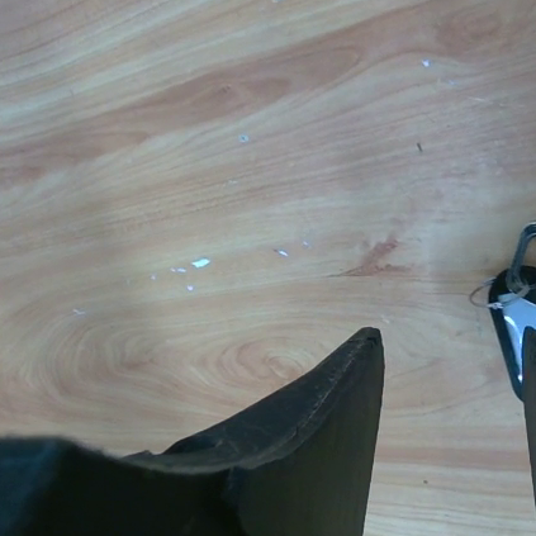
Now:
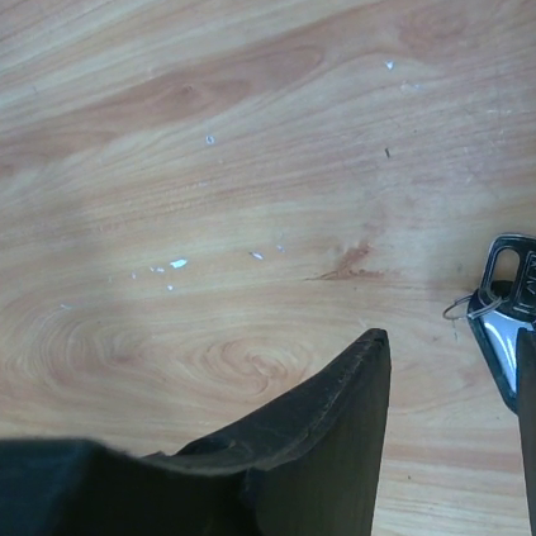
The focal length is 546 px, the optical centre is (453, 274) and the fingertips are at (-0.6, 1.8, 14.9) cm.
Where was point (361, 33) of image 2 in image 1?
[400, 34]
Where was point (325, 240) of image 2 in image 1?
[352, 235]
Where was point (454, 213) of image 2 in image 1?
[482, 205]
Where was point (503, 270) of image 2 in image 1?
[533, 257]
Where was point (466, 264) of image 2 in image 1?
[493, 256]
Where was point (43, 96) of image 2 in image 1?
[80, 98]
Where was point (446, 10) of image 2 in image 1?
[482, 12]
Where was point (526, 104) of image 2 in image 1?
out of view
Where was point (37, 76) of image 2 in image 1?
[76, 79]
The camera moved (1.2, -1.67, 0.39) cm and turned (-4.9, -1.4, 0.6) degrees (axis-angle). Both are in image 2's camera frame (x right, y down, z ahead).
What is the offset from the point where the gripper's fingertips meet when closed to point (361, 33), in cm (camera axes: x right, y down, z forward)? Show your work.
In image 1: (400, 34)
Lens distortion: small
Corrected for the turn = (400, 34) rotated by (4.9, 1.4, -0.6) degrees = (409, -23)
Disparity in y = -23 - 33 = -56 px
Pixels from centre = -23 - 274 = -297 px
Depth = (focal length * move down - pixels from centre * move ahead) / disparity = (546 * (-1.67) - (-297) * 0.39) / (-56) = (-911.82 - (-115.83)) / (-56) = -795.99 / (-56) = 14.2 cm
Right of the camera = (x - centre x) * depth / focal length = (361 - 453) * 14.2 / 546 = -2.4 cm
Down from the camera = (y - centre y) * depth / focal length = (33 - 274) * 14.2 / 546 = -6.3 cm
Offset = (right, down, depth) - fingertips = (-2.4, -6.3, 14.2) - (-0.6, 1.8, 14.9) = (-1.8, -8.1, -0.7) cm
Between the fingers? no
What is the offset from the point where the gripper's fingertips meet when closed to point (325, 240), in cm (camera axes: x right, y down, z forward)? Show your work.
In image 1: (352, 235)
Lens distortion: small
Corrected for the turn = (352, 235) rotated by (4.9, 1.4, -0.6) degrees = (364, 189)
Disparity in y = 189 - 240 = -51 px
Pixels from centre = 189 - 274 = -85 px
Depth = (focal length * move down - pixels from centre * move ahead) / disparity = (546 * (-1.67) - (-85) * 0.39) / (-51) = (-911.82 - (-33.15)) / (-51) = -878.67 / (-51) = 17.2 cm
Right of the camera = (x - centre x) * depth / focal length = (325 - 453) * 17.2 / 546 = -4.0 cm
Down from the camera = (y - centre y) * depth / focal length = (240 - 274) * 17.2 / 546 = -1.1 cm
Offset = (right, down, depth) - fingertips = (-4.0, -1.1, 17.2) - (-0.6, 1.8, 14.9) = (-3.4, -2.9, 2.3) cm
Between the fingers? no
